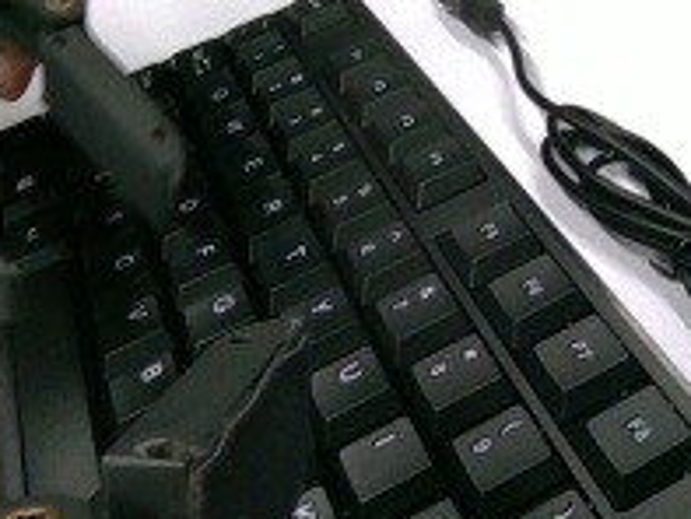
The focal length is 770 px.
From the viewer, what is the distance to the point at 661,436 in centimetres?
12.1

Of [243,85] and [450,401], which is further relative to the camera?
[243,85]

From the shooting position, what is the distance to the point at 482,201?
176 mm

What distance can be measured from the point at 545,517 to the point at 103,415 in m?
0.099

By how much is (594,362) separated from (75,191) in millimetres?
153

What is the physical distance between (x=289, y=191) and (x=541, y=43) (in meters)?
0.106

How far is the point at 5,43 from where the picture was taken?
0.194 m

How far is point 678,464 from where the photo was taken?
0.391 ft

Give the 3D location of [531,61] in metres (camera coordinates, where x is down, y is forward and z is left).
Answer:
(-0.063, 0.240, -0.059)

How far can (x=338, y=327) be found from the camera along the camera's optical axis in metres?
0.160

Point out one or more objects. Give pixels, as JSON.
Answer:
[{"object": "cable", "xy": [682, 240]}]

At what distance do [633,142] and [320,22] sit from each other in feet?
0.351

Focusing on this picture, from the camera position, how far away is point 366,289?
166 mm

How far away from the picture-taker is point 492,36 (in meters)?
0.255

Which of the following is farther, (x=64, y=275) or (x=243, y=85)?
(x=243, y=85)

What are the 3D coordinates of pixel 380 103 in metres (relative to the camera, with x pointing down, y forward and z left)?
(-0.041, 0.208, -0.010)

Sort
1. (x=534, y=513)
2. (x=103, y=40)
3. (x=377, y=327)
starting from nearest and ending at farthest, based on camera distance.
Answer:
(x=534, y=513)
(x=377, y=327)
(x=103, y=40)

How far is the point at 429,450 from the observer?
139mm
